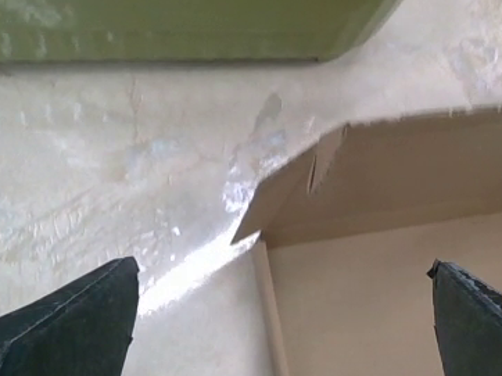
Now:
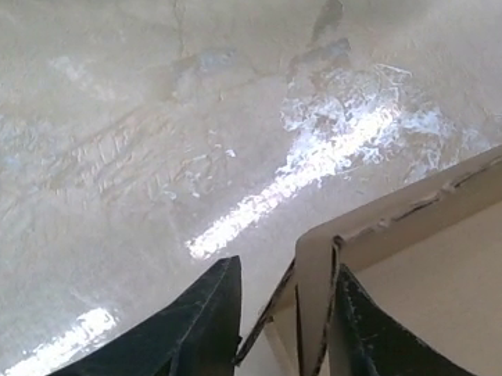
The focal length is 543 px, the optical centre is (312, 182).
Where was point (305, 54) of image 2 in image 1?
[247, 143]
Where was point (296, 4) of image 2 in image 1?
[240, 99]
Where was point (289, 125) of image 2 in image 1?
[229, 206]
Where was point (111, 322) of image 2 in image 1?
out of view
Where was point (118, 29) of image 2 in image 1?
[78, 116]
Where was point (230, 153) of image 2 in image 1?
[176, 231]
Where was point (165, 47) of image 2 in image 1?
[121, 134]
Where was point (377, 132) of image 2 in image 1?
hidden
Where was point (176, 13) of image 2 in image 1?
[132, 103]
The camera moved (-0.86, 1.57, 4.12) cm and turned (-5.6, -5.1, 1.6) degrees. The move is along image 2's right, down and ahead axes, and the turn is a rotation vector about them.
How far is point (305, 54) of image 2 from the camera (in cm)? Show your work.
Match in image 1: (247, 143)
Lens distortion: small
Without the rotation = (247, 143) rotated by (5.6, 5.1, -1.6) degrees = (293, 91)
Parallax in y = 91 - 54 = 37 px
Pixels from centre = 91 - 182 = -91 px
Depth = (focal length · move down - pixels from centre · move ahead) / parallax = (543 · 1.57 - (-91) · 4.12) / 37 = (852.51 - (-374.92)) / 37 = 1227.43 / 37 = 33.2 cm
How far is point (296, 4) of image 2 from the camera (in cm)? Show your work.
Match in image 1: (240, 99)
Lens distortion: small
Without the rotation = (240, 99) rotated by (5.6, 5.1, -1.6) degrees = (285, 46)
Parallax in y = 46 - 4 = 42 px
Pixels from centre = 46 - 182 = -136 px
Depth = (focal length · move down - pixels from centre · move ahead) / parallax = (543 · 1.57 - (-136) · 4.12) / 42 = (852.51 - (-560.32)) / 42 = 1412.83 / 42 = 33.6 cm
